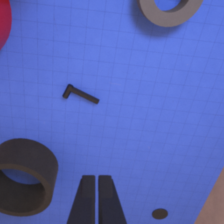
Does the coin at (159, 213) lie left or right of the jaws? Right.
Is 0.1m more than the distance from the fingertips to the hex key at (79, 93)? No.
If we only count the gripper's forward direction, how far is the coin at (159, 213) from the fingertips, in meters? Around 0.174m.
